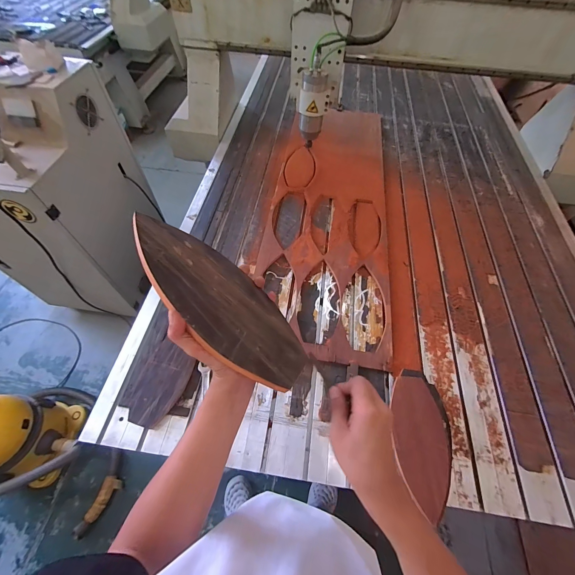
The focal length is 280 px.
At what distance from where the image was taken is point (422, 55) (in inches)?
43.02

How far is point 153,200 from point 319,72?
3.361 ft

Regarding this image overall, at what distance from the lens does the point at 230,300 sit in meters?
0.370

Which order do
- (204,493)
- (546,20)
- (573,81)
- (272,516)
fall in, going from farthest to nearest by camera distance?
(573,81) → (546,20) → (272,516) → (204,493)

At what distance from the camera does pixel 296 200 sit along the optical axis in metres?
1.143

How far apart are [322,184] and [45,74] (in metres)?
1.038

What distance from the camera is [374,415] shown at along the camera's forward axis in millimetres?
313

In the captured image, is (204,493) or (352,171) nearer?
(204,493)

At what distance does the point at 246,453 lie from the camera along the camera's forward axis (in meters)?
0.674

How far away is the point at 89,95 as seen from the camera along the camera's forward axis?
1034mm

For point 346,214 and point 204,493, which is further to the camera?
point 346,214

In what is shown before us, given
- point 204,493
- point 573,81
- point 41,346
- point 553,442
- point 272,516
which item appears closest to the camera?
point 204,493

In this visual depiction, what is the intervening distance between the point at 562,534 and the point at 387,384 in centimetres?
102.4

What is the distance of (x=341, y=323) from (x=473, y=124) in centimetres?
146.9

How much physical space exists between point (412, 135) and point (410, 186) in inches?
16.09

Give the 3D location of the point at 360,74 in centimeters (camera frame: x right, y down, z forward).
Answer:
(45.8, -134.5, 177.4)

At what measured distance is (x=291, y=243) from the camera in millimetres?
1013

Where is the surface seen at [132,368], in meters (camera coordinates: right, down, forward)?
(-0.426, 0.222, 0.772)

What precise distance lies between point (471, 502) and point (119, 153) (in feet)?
5.547

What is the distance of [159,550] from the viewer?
317 mm

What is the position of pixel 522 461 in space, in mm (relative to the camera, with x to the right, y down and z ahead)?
(570, 424, 683)

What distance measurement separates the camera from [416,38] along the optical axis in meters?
1.059
